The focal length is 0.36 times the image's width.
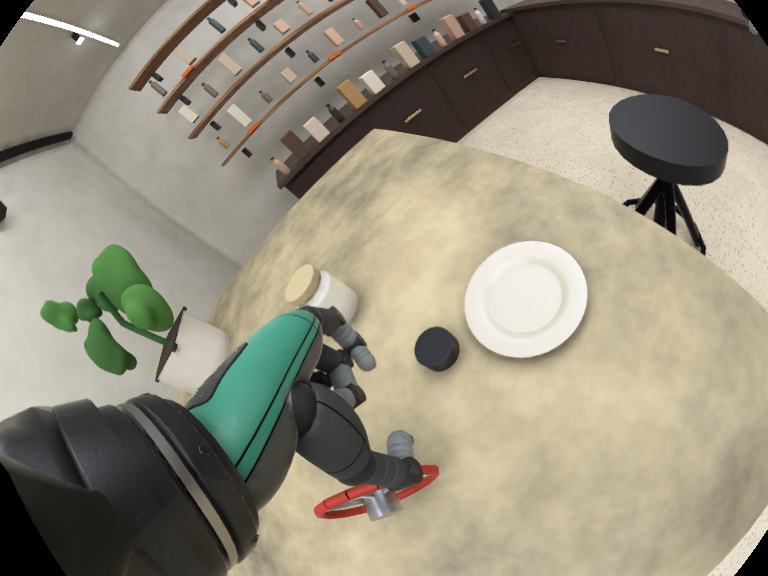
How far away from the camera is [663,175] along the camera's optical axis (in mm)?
415

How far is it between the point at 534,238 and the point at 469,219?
0.124m

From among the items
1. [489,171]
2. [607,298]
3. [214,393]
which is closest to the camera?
[214,393]

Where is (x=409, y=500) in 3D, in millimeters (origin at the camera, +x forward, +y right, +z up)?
(258, 31, -255)

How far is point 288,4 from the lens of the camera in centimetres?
160.2

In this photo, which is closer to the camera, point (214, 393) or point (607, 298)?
point (214, 393)

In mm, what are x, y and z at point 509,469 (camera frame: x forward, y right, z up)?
(219, 130, -188)

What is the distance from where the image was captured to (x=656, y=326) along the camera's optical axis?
18.5 centimetres

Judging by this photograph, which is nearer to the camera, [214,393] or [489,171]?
[214,393]

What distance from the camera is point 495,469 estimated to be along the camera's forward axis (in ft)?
0.747

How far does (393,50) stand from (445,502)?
246.4 cm

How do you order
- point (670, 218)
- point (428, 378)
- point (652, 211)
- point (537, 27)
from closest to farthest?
1. point (428, 378)
2. point (670, 218)
3. point (652, 211)
4. point (537, 27)

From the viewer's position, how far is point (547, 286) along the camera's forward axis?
0.291m

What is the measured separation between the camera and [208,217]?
8.685 ft

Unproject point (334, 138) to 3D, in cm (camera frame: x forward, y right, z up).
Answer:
(184.0, -37.6, 113.5)

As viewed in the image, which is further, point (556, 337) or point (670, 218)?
point (670, 218)

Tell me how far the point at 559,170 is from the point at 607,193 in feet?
1.242

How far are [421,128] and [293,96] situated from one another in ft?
4.840

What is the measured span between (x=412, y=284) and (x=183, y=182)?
3151mm

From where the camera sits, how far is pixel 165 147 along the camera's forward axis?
78.22 inches

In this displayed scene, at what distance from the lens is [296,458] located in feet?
1.286

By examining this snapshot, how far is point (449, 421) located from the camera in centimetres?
29.0

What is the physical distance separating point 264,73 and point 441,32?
219.0cm
